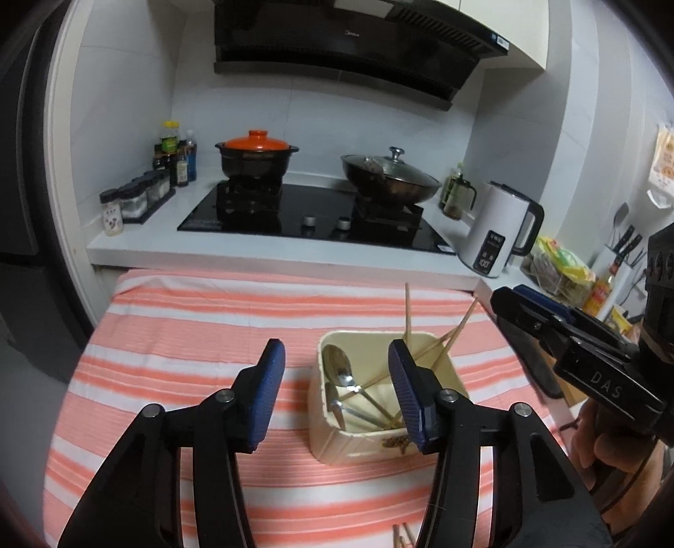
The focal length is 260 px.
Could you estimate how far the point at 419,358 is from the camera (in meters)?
0.310

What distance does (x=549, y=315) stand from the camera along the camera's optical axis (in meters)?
0.118

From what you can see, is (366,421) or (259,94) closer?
(366,421)

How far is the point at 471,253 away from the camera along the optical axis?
630 mm

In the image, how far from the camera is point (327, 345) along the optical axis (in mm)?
290

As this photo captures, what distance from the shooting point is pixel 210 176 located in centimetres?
91.1

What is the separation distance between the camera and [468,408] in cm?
7.4

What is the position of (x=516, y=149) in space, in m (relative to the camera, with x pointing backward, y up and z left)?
(-0.674, 0.464, -0.650)

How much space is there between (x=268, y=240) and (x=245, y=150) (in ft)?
0.846

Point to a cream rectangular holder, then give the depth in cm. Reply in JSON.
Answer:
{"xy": [362, 447], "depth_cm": 22.1}

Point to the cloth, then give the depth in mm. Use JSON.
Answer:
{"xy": [189, 337], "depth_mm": 378}

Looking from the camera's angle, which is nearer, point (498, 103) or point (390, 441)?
point (390, 441)

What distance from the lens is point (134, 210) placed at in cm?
52.3

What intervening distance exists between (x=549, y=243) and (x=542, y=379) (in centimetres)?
52.0

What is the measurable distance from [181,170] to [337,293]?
738 mm

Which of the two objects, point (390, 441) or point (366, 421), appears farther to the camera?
point (366, 421)

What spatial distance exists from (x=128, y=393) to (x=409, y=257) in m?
0.645

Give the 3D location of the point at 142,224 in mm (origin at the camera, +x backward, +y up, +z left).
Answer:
(-539, 144, 509)

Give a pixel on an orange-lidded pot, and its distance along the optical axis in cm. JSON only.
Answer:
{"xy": [257, 158], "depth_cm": 61.1}

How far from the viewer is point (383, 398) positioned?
0.358 meters
